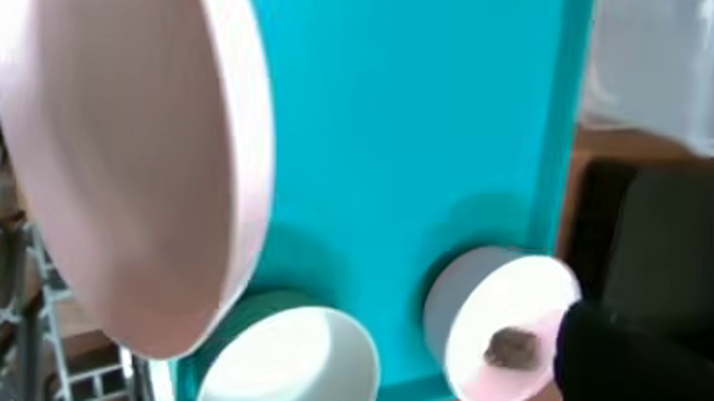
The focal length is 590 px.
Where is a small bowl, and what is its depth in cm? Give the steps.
Position in the image: (286, 360)
Edge pixels: (196, 364), (378, 364)
Size in the image = 378 − 196 = 182 px
Actual size ≈ 11.8 cm
Depth = focal length × actual size / size in the image = 590 × 11.8 / 182 = 38.3 cm
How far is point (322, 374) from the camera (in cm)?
40.9
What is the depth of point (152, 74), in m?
0.20
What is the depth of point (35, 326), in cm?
33.3
